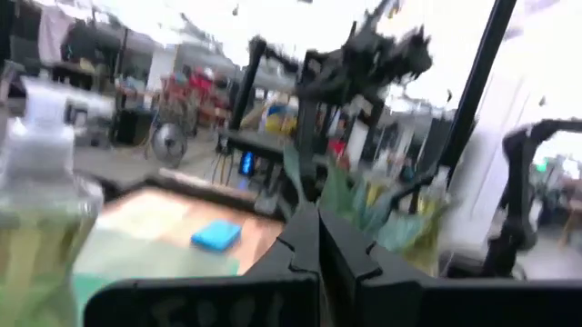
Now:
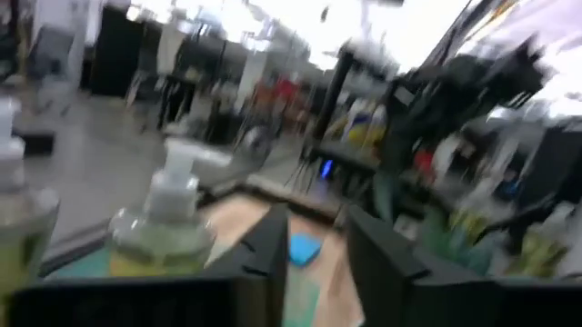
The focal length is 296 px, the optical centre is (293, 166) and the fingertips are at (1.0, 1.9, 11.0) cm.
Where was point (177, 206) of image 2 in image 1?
[48, 159]
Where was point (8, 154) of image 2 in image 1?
out of view
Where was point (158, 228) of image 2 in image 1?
[24, 187]
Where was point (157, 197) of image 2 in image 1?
[19, 150]
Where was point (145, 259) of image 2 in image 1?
[11, 223]
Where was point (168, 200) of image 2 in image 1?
[34, 152]
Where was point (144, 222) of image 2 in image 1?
[3, 180]
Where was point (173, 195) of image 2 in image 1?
[40, 146]
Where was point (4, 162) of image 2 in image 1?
out of view
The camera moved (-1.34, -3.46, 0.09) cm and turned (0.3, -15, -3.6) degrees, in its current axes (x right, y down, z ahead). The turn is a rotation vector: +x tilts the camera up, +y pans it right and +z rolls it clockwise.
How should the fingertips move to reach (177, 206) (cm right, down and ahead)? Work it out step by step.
Same point in image 1: (48, 159)
Lens distortion: small
Corrected for the turn = (48, 159) rotated by (-0.3, 15, 3.6) degrees = (158, 151)
Parallax in y = 151 − 206 = -55 px
Pixels from centre = 151 − 166 = -15 px
Depth = (focal length × move down − pixels from centre × move ahead) / parallax = (296 × (-3.46) − (-15) × 0.09) / (-55) = (-1024.16 − (-1.35)) / (-55) = -1022.81 / (-55) = 18.6 cm
Right of the camera = (x − centre x) × depth / focal length = (177 − 293) × 18.6 / 296 = -7.3 cm
Down from the camera = (y − centre y) × depth / focal length = (206 − 166) × 18.6 / 296 = 2.5 cm
Offset = (right, down, depth) − fingertips = (-7.3, 2.5, 18.6) − (1.0, 1.9, 11.0) = (-8.3, 0.6, 7.6) cm
If I closed now, would that point be between the fingertips? no
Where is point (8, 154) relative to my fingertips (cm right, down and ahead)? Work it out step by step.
Same point in image 1: out of view, so can't triangulate
Depth ≈ 15.2 cm
Right of the camera ≈ -14.9 cm
Down from the camera ≈ -0.6 cm
Offset = (right, down, depth) − fingertips = (-14.9, -0.6, 15.2) − (1.0, 1.9, 11.0) = (-15.9, -2.5, 4.2) cm
If I closed now, would that point be between the fingertips? no
